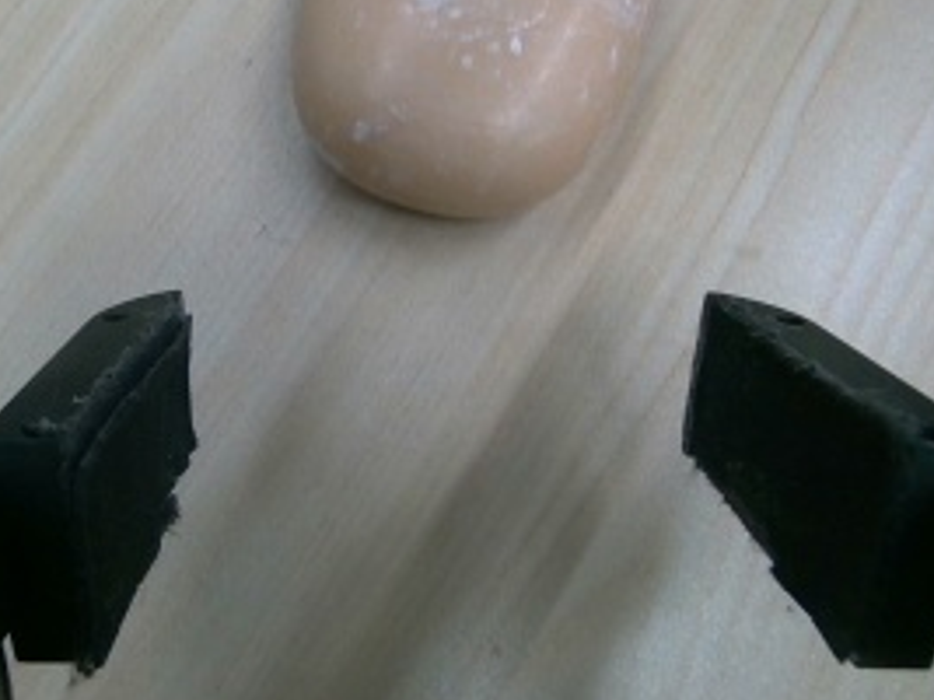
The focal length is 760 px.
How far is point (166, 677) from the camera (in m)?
0.122
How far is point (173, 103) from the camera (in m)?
0.143
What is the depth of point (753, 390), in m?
0.084
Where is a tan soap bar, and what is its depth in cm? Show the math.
Position in the image: (480, 22)
Endpoints: (295, 47), (641, 47)
Apparent size = 641 - 295 = 346 px
Real size ≈ 5.6 cm
Distance = focal length · real size / apparent size = 760 · 5.6 / 346 = 12.3 cm
